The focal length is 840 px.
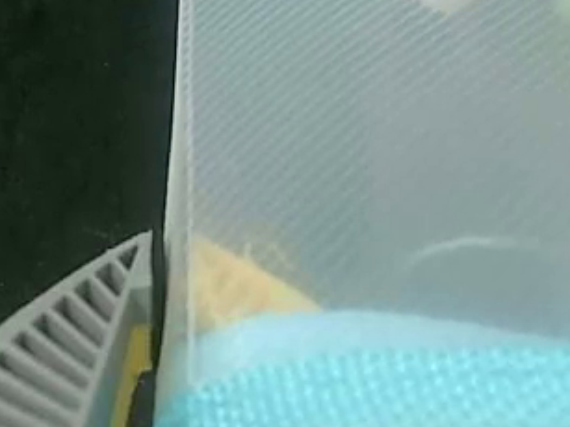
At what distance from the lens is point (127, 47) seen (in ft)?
0.815

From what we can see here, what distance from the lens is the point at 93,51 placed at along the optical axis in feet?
0.807

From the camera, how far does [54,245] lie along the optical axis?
0.248 meters

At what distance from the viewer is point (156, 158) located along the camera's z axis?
252 millimetres

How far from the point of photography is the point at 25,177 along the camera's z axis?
0.807 feet

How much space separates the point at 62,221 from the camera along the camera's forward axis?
0.812ft
